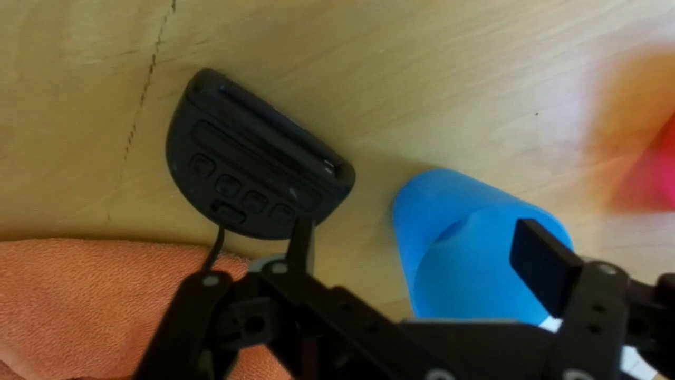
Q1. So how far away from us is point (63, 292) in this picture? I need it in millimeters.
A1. 218

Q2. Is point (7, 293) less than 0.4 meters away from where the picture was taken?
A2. yes

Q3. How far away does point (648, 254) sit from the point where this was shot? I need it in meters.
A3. 0.289

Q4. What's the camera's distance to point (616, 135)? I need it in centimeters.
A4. 25.1

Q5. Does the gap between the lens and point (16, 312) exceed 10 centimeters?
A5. yes

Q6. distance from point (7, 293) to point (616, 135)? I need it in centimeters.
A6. 36.9

